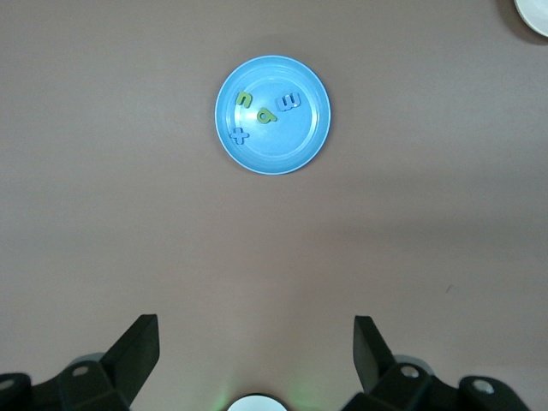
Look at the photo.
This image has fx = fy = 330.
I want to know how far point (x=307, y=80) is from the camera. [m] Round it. 0.56 meters.
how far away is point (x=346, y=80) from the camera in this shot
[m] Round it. The camera is 0.58 meters from point (x=346, y=80).
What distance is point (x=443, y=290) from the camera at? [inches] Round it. Depth: 26 inches.
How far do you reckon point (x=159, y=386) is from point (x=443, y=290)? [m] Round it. Approximately 0.63 meters.
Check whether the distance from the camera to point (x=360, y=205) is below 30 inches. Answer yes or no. Yes.
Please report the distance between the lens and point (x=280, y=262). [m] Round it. The camera is 0.65 meters from point (x=280, y=262).
